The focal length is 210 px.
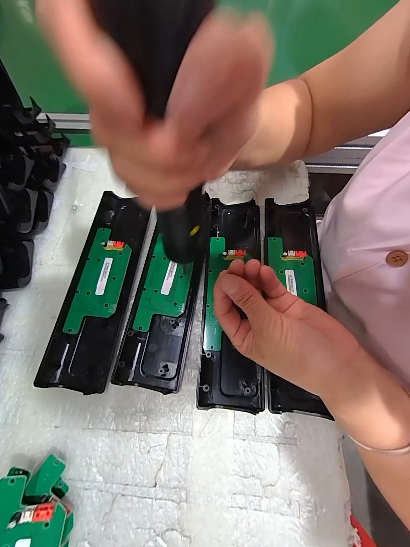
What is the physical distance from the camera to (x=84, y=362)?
237 mm

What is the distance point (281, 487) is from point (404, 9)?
40.5 centimetres

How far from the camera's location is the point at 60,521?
180 millimetres

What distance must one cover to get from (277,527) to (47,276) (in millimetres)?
358

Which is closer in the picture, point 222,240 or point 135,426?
point 135,426

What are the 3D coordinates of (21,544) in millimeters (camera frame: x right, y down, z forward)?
(-147, 217, 172)

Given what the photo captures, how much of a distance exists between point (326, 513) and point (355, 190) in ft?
0.92

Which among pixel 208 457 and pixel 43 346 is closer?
pixel 208 457

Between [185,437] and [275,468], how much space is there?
0.09 meters

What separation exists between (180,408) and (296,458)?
11.9 cm

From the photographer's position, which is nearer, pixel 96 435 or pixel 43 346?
pixel 96 435

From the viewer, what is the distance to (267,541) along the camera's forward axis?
18.4cm

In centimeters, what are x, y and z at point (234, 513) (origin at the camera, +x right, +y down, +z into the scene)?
(2.6, 21.5, 19.2)

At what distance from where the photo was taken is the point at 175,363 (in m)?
0.23

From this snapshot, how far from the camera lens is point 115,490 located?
20.0 cm

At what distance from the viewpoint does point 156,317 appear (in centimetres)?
25.1

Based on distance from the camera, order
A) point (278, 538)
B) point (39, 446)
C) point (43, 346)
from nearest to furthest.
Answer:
1. point (278, 538)
2. point (39, 446)
3. point (43, 346)

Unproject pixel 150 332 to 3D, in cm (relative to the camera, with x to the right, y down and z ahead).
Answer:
(-6.2, 6.7, 24.6)

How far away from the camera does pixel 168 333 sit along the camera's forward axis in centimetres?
24.7

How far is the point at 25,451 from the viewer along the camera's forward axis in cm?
21.4

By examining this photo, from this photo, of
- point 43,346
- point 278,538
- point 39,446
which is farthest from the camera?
point 43,346

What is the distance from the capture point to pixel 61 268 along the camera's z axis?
0.28 m
